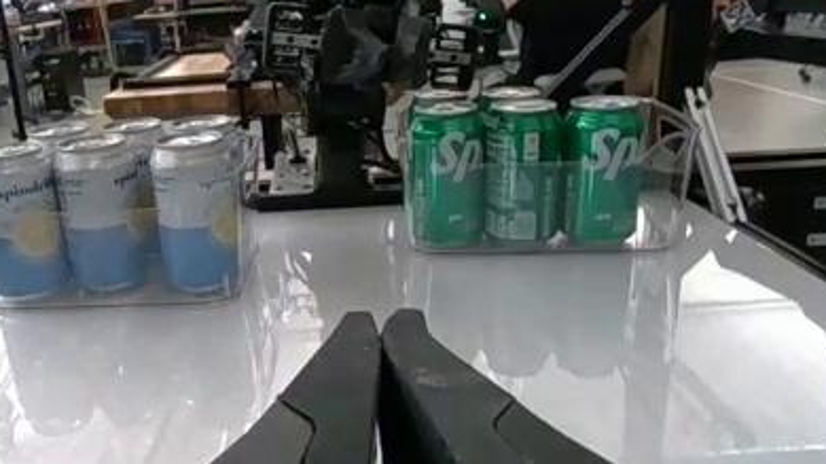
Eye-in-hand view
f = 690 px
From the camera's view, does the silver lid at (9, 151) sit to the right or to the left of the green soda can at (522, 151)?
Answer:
left
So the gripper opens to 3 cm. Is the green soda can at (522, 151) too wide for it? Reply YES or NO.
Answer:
YES
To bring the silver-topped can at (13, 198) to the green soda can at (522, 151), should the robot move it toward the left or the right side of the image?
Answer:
right
